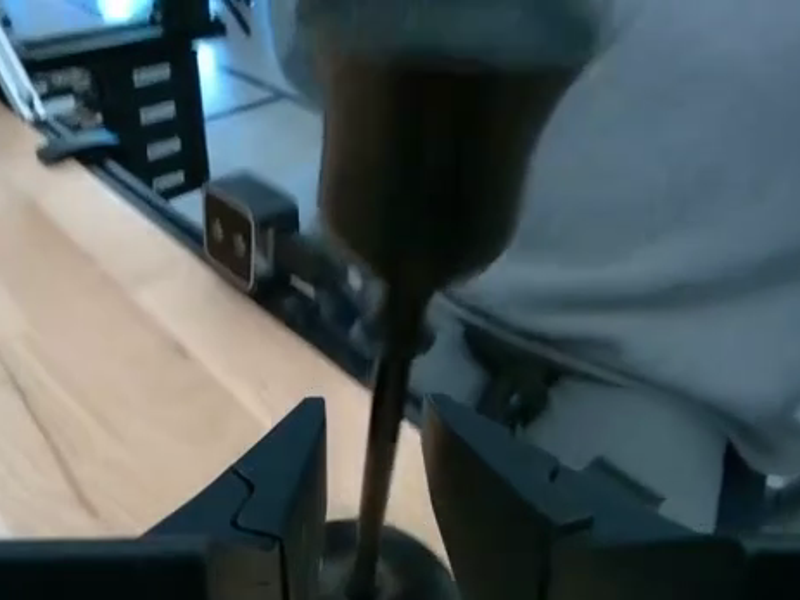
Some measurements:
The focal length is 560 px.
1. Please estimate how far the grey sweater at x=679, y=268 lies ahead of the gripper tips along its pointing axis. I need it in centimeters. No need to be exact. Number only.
29
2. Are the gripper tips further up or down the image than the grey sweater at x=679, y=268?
down
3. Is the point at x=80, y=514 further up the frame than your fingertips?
nope
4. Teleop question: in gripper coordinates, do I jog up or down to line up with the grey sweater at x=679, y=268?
down
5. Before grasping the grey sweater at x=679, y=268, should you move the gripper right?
yep
